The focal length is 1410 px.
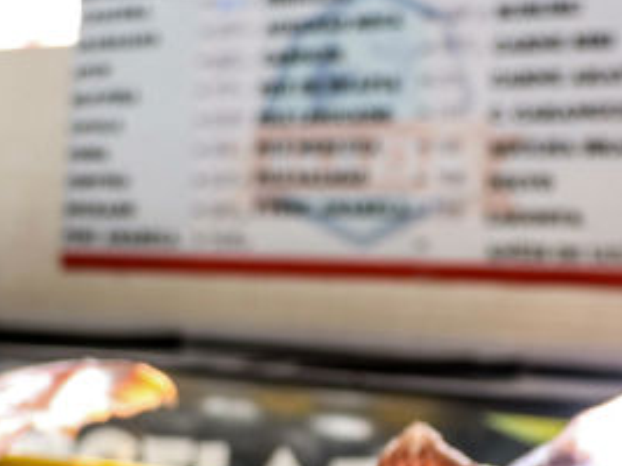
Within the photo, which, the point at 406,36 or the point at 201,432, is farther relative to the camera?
the point at 406,36

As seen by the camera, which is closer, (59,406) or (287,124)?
(59,406)

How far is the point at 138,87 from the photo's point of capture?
4464 millimetres

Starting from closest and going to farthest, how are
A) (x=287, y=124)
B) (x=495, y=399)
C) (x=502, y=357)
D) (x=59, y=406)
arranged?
(x=59, y=406)
(x=495, y=399)
(x=502, y=357)
(x=287, y=124)

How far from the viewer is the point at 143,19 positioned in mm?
4479

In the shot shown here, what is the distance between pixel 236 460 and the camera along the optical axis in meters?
3.06

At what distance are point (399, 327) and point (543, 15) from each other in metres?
0.93

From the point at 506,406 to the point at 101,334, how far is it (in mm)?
1823

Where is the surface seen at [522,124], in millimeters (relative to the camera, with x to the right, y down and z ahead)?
(553, -284, 3674)

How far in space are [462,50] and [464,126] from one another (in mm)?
208

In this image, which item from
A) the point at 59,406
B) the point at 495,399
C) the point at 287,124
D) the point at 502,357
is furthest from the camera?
the point at 287,124

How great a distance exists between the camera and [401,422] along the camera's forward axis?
281 cm

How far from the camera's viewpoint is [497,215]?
3.71 metres

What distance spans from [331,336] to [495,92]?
828 mm

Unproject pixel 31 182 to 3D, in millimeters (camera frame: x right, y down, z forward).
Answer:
(-901, -160, 4747)

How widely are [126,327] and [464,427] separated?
72.4 inches

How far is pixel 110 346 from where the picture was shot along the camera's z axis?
410cm

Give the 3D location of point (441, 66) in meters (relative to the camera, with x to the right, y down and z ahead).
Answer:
(0.35, -0.45, 3.84)

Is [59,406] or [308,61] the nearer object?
[59,406]

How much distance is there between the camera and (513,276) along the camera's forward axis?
3.67 m

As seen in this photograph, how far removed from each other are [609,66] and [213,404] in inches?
51.5

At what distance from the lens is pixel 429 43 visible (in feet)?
12.7

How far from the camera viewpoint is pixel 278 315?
4.13m
